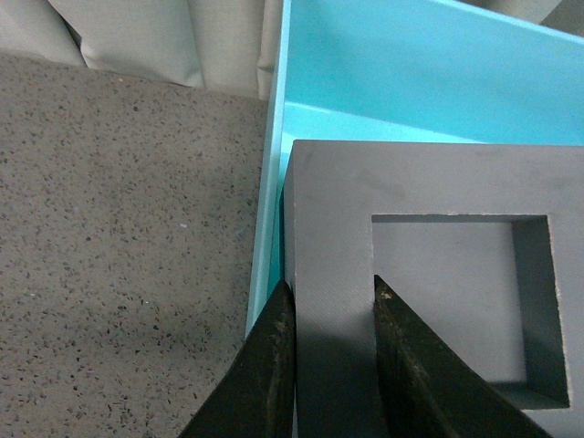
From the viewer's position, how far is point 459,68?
0.241 metres

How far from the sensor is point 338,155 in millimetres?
94

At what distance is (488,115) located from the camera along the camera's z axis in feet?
0.920

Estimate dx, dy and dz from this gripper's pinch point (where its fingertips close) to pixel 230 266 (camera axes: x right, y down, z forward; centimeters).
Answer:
(-4.9, 0.8, 12.6)

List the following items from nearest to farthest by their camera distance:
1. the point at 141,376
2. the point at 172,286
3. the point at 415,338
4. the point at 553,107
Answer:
the point at 415,338, the point at 141,376, the point at 172,286, the point at 553,107

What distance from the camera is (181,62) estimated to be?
0.814ft

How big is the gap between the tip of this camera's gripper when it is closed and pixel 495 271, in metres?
0.049

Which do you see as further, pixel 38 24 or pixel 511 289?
pixel 38 24

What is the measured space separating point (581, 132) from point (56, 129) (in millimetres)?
394

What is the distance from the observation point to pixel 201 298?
0.712 ft

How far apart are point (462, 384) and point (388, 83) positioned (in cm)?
23.5

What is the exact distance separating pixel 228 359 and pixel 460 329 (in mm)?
144

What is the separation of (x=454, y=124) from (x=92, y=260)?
28.0 centimetres

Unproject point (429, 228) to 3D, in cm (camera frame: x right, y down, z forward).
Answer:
(3.9, 0.1, 10.4)

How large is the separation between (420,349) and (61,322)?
19.7 centimetres

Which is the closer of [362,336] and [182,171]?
[362,336]

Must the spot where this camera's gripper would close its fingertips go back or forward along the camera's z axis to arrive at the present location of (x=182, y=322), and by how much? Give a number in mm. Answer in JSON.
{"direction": "forward", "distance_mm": 108}

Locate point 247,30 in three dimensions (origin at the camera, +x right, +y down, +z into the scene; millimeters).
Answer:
(-29, -130, 243)

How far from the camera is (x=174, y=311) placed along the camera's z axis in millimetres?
211

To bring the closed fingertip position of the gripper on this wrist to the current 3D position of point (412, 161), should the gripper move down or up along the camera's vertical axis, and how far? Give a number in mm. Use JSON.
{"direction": "up", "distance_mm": 35}

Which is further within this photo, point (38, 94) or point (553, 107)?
point (553, 107)

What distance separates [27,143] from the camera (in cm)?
22.8

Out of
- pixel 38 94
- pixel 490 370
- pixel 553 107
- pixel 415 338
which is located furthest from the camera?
pixel 553 107

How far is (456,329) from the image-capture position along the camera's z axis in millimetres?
101

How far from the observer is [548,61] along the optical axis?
0.232m

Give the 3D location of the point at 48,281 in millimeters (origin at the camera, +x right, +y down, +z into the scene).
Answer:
(-136, 32, 202)
